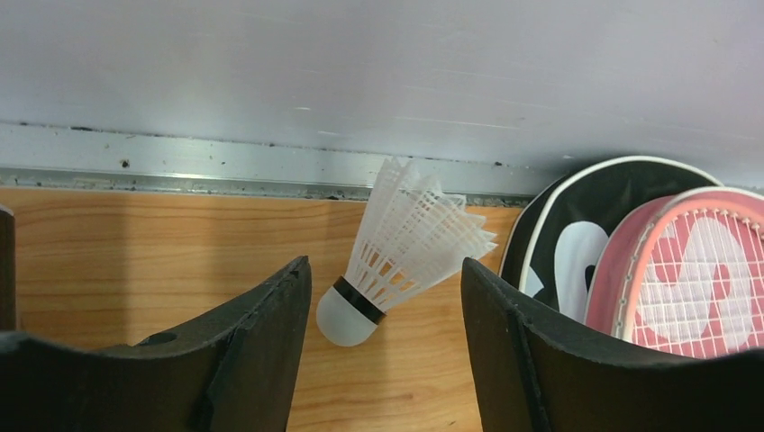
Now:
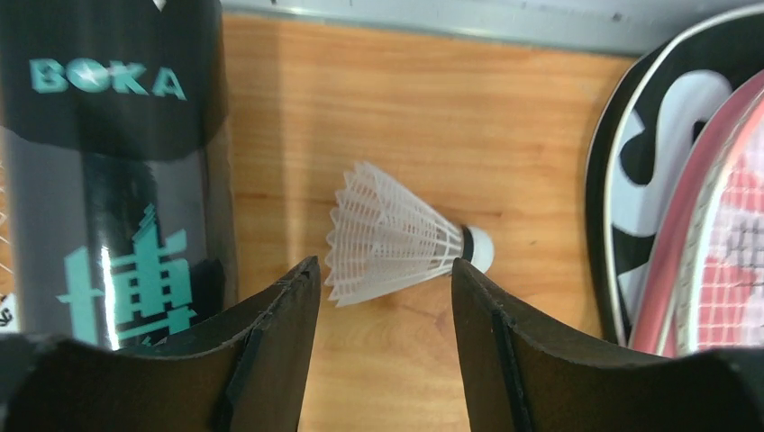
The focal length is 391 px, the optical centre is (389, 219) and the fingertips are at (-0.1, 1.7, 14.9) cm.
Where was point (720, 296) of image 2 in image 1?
out of view
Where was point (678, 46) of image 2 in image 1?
[561, 195]
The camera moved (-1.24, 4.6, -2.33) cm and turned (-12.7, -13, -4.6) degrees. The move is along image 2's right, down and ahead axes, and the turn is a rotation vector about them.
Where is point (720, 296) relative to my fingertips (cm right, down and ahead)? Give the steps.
In image 1: out of view, so can't triangulate
Estimated depth ≈ 18.1 cm
Right of the camera ≈ 15.6 cm
Down from the camera ≈ 3.6 cm
Offset = (right, down, depth) − fingertips = (15.6, 3.6, 18.1) − (-0.1, 1.7, 14.9) = (15.7, 1.9, 3.2) cm
Between the fingers? no
